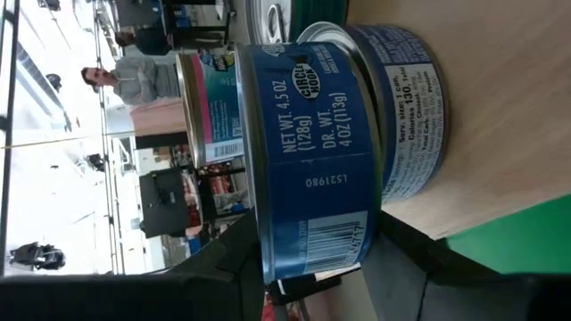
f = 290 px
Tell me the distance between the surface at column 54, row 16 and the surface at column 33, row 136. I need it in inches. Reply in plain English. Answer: approx 62.9 inches
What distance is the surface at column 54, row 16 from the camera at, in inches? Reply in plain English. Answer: About 145.7 inches.
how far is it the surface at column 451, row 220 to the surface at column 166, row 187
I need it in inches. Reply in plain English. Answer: Estimated: 121.6 inches.
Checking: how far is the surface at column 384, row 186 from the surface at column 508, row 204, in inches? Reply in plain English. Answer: My estimate is 1.6 inches.
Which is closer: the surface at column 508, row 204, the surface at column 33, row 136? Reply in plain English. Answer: The surface at column 508, row 204 sits closer.
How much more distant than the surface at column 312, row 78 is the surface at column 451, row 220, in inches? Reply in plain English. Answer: The surface at column 451, row 220 is farther by 1.3 inches.
